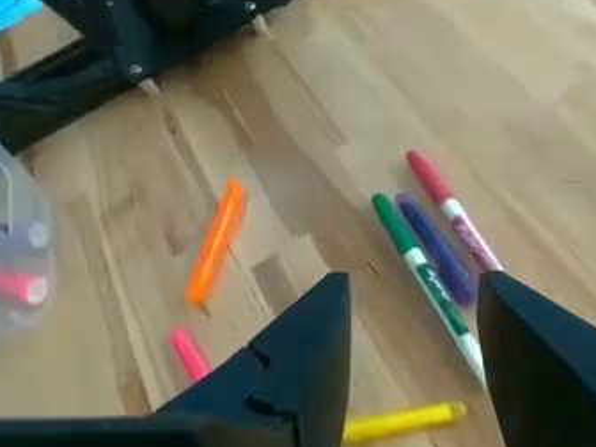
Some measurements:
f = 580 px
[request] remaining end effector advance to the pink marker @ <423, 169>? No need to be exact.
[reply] Around 10 in.
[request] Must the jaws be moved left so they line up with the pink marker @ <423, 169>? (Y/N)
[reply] N.
